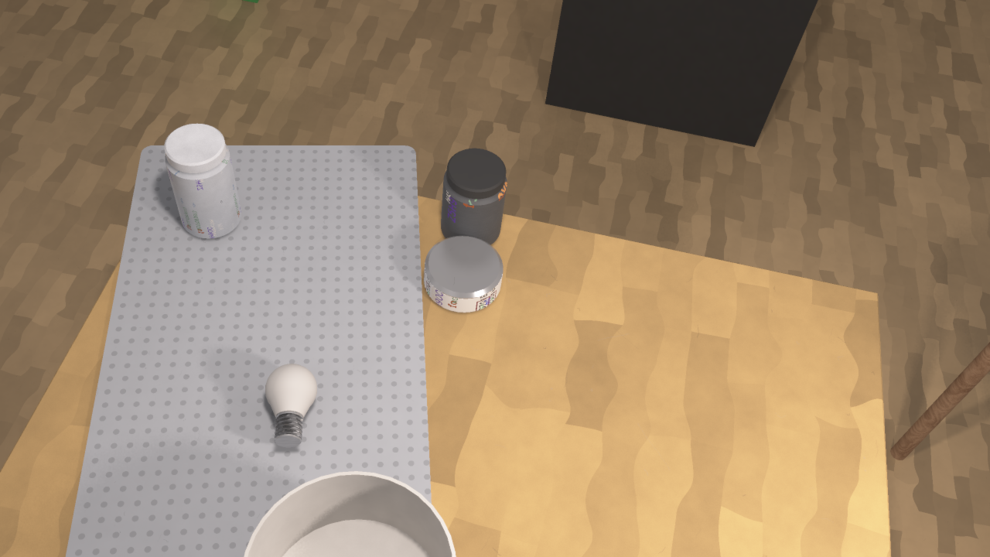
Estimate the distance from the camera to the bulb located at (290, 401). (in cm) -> 90.3 centimetres
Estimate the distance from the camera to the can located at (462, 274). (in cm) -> 102.0 centimetres
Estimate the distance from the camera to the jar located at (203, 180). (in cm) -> 97.9 centimetres
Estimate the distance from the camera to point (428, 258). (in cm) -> 102.9 centimetres
